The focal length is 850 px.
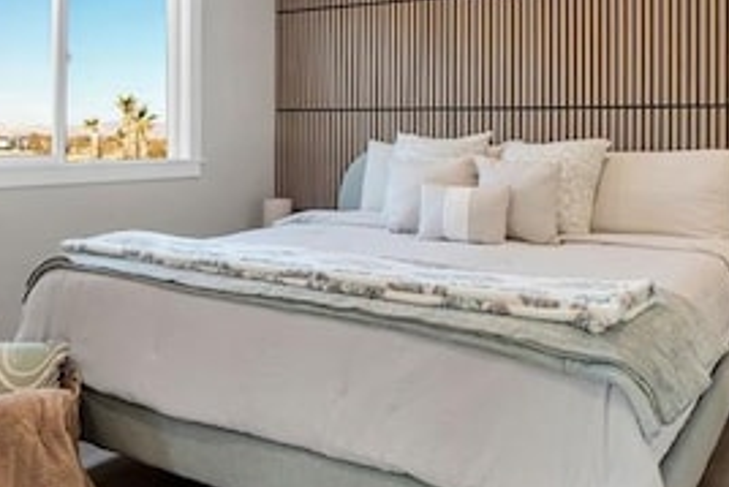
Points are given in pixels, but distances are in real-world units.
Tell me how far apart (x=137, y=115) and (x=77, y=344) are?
2.03m

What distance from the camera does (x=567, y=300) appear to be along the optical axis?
2184 mm

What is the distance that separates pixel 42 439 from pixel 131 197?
2121mm

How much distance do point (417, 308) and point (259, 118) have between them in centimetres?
323

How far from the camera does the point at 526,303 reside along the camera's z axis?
7.19ft

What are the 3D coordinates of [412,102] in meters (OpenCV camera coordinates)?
(0.27, -0.82, 4.84)

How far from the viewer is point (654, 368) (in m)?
2.06

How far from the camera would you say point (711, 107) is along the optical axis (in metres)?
4.01

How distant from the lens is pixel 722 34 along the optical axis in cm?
394

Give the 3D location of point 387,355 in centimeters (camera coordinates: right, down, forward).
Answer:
(5, 28, 224)

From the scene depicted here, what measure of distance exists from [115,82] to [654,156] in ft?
8.96

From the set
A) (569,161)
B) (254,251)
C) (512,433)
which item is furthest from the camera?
(569,161)

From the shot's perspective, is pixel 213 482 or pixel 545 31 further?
pixel 545 31

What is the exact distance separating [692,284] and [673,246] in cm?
66

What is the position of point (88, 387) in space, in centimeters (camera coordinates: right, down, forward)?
(-92, 47, 284)

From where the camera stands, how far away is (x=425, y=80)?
4.79 meters

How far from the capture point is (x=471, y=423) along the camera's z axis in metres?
2.09

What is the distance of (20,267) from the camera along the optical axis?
390 cm

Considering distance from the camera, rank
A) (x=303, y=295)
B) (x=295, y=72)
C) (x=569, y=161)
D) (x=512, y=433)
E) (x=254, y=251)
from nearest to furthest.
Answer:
(x=512, y=433) → (x=303, y=295) → (x=254, y=251) → (x=569, y=161) → (x=295, y=72)

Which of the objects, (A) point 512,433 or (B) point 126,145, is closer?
(A) point 512,433

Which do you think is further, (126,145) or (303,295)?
(126,145)

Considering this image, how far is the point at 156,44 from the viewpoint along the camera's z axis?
465 centimetres

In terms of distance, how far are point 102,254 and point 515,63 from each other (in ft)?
8.21
